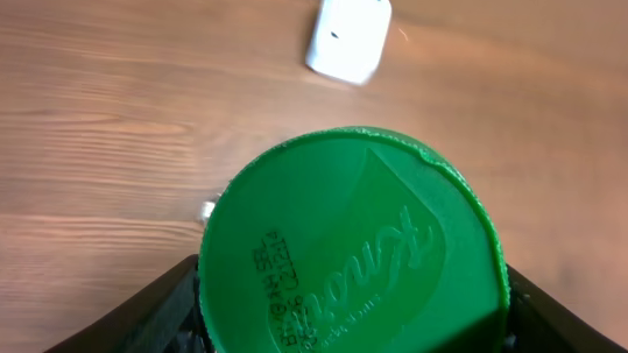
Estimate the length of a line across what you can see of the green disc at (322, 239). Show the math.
Physical size ≈ 6.3 cm
Opposite edges: (203, 239), (498, 239)
Size in the image = 498 - 203 = 295 px
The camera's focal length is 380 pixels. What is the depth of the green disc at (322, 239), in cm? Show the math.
Depth = focal length · physical size / size in the image = 380 · 6.3 / 295 = 8.1 cm
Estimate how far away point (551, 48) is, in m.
0.772
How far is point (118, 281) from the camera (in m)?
0.421
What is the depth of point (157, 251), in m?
0.442
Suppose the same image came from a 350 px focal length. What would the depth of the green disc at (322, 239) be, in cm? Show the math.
Depth = focal length · physical size / size in the image = 350 · 6.3 / 295 = 7.5 cm
